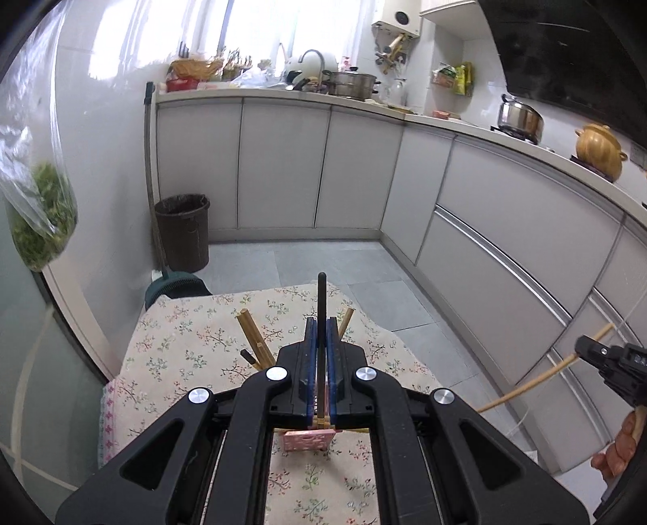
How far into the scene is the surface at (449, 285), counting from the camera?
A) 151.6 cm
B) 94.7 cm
B)
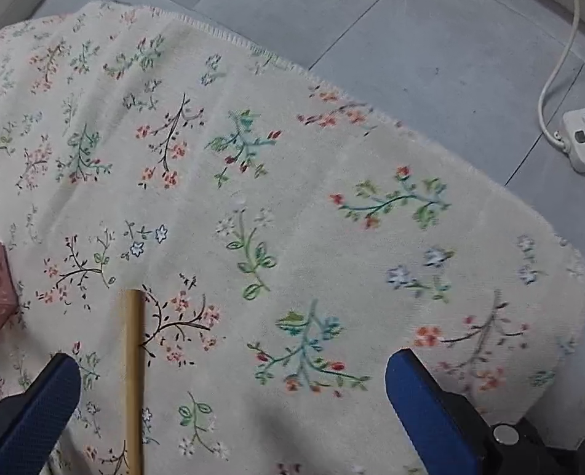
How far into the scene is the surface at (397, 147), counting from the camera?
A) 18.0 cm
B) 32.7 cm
A)
